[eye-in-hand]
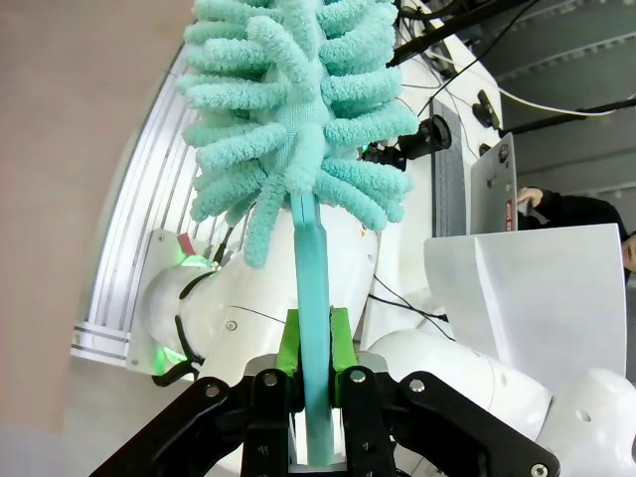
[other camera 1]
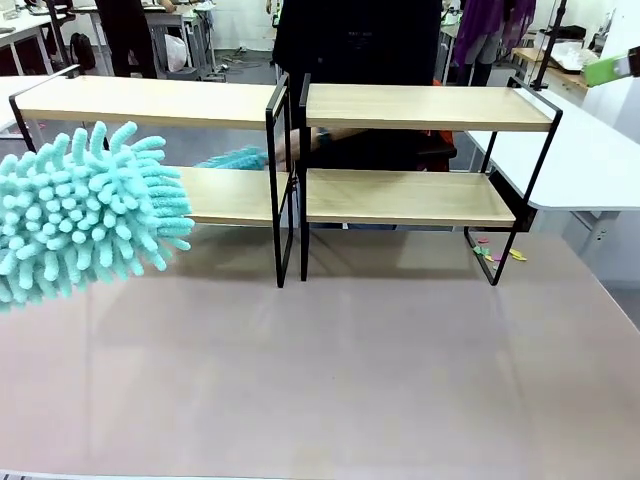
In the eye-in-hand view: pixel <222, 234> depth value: 62.9 cm
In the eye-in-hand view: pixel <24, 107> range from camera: 32.3 cm
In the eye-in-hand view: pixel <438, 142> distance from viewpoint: 75.6 cm
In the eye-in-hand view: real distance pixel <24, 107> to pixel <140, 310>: 35.8 cm
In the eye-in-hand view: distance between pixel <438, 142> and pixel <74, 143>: 70.2 cm
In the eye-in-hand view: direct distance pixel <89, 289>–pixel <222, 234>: 25.3 cm
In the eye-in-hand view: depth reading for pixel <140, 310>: 52.6 cm
